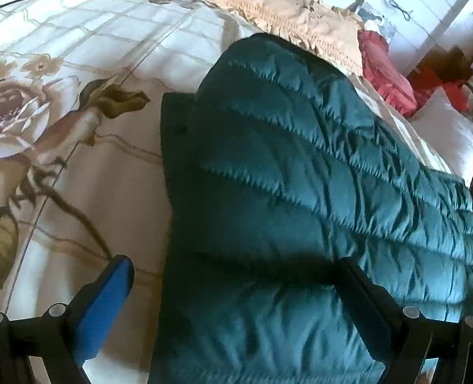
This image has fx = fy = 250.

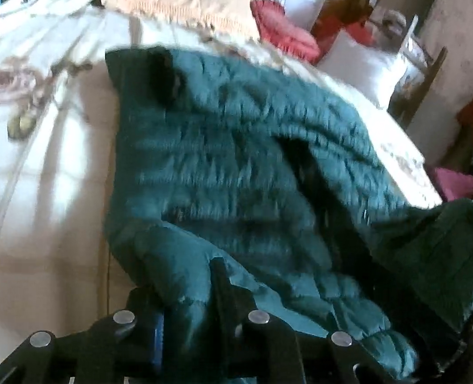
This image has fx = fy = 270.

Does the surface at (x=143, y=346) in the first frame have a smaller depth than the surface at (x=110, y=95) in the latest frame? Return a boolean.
true
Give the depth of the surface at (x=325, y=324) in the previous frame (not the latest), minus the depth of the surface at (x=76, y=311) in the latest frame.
-55 millimeters
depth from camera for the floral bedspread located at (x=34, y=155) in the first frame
153 millimeters
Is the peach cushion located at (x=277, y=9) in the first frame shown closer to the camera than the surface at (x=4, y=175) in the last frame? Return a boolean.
false
